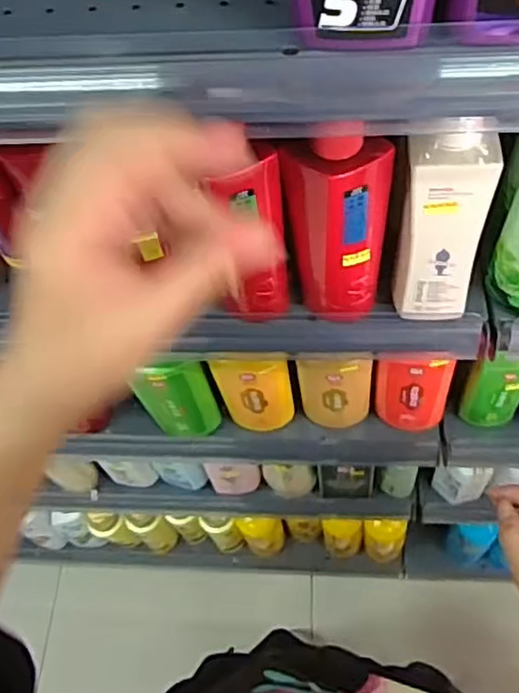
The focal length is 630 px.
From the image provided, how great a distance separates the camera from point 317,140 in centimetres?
38.7

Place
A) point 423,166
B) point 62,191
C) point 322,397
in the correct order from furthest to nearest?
point 322,397 > point 423,166 > point 62,191

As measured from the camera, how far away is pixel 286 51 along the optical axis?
303 mm

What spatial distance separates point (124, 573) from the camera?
60.17 inches

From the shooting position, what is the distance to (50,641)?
1.52 meters

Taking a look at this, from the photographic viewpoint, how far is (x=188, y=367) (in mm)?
726

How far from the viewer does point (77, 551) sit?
4.912ft

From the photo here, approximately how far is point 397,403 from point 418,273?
31.7 centimetres

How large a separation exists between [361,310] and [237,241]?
29.6 centimetres

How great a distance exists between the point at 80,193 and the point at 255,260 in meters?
0.08

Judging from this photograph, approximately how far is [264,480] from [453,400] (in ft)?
1.40

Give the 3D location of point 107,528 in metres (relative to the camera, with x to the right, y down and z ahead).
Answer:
(-0.288, 0.338, 1.289)

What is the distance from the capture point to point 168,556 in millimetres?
1455

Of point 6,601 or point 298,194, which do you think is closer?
point 298,194

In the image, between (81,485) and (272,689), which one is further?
(81,485)

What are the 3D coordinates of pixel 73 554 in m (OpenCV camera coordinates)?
(-0.407, 0.448, 1.504)

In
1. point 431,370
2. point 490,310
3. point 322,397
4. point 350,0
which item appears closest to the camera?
point 350,0

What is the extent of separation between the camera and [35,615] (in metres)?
1.52

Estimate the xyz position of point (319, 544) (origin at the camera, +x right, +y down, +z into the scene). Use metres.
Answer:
(0.126, 0.397, 1.370)

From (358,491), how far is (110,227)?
0.89 m

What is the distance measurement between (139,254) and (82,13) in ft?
0.57

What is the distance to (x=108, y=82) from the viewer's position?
316 millimetres

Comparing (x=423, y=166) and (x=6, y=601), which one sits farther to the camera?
(x=6, y=601)
